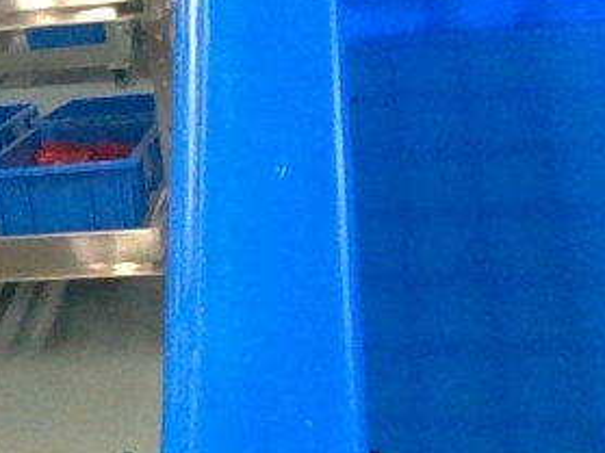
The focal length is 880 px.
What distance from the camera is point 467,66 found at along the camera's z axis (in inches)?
11.35

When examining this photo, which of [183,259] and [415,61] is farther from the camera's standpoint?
[415,61]

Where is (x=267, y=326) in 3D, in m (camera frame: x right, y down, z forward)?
(-0.003, 0.009, 0.080)

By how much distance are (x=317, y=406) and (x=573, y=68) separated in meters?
0.235

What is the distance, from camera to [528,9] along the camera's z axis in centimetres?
28.9

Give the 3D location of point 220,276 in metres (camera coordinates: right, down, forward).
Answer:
(-0.008, 0.005, 0.081)

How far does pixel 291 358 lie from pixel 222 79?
3.1cm

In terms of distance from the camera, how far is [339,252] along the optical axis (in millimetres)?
83

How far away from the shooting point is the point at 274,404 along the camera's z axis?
7.7 cm

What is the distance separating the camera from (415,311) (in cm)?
25.6

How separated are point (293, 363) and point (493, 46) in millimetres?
231

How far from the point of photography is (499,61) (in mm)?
289

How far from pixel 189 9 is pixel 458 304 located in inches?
6.75

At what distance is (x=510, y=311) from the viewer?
0.840ft

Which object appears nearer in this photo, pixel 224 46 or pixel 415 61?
pixel 224 46

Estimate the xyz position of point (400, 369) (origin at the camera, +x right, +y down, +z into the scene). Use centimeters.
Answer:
(2.6, 4.0, 24.8)

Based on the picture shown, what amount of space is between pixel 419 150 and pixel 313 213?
0.197 m

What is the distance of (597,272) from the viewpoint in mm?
262

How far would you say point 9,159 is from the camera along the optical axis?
1889mm

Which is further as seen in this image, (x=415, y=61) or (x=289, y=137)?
(x=415, y=61)

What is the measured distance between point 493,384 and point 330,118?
0.566 feet
